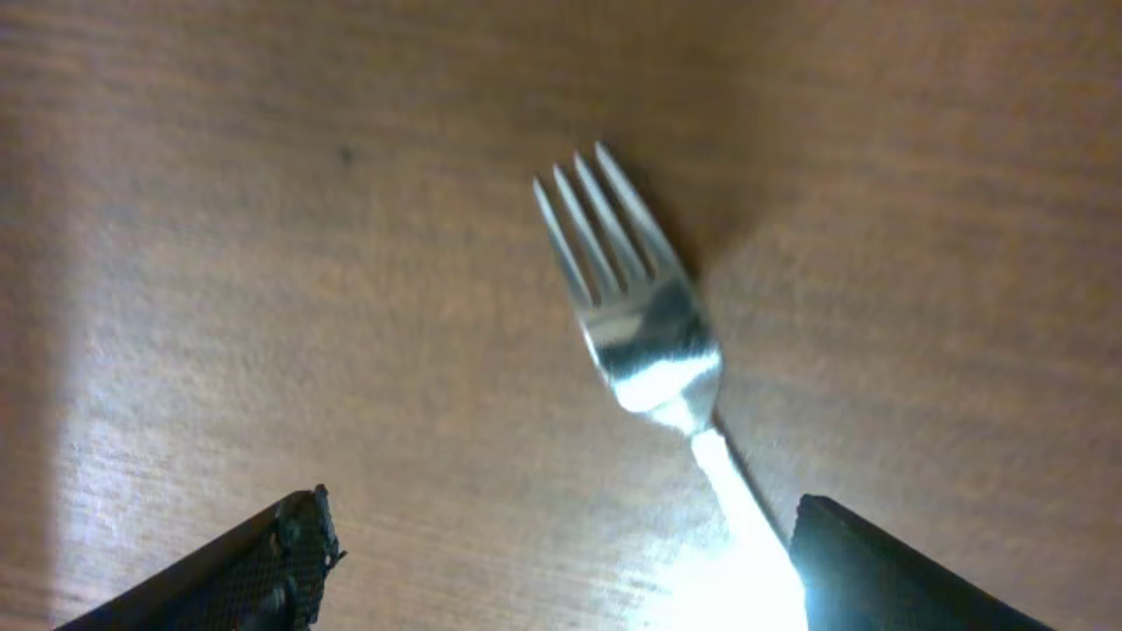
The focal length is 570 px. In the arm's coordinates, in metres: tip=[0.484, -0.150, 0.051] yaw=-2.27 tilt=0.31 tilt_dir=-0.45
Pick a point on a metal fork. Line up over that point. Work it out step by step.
Metal fork: pixel (640, 314)
Going straight down, the gripper lands at: (572, 419)
Gap right in the picture ≈ 0.017 m
Gap up in the picture ≈ 0.028 m
Picture right, in the arm's axes = (cos(yaw), sin(yaw)) = (cos(-2.27), sin(-2.27)) = (-0.644, -0.765)
Picture up, in the arm's axes = (-sin(yaw), cos(yaw)) = (0.765, -0.644)
Move = gap right * picture right + gap up * picture up = 0.017 * (-0.644, -0.765) + 0.028 * (0.765, -0.644) = (0.010, -0.031) m
Target = tip + move = (0.484, -0.150) + (0.010, -0.031) = (0.494, -0.181) m
Length of the move = sqrt(0.010^2 + (-0.031)^2) = 0.033 m
Lined up to begin with (within 0.02 m)? 0.033 >= 0.02, so no
